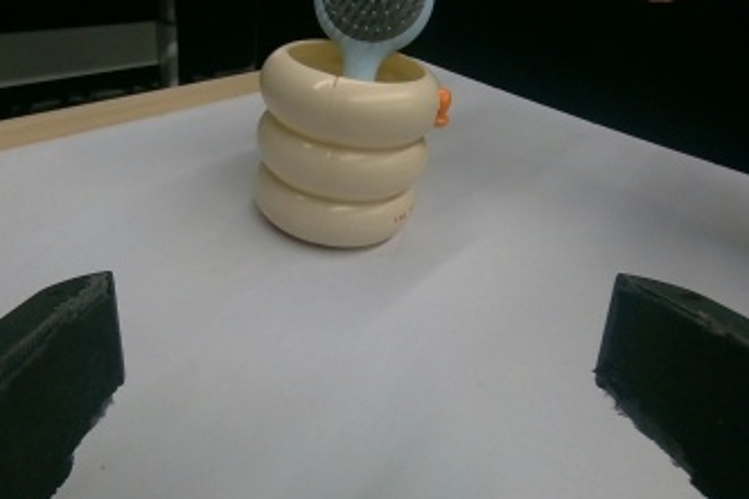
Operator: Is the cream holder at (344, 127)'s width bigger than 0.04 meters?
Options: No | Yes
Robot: Yes
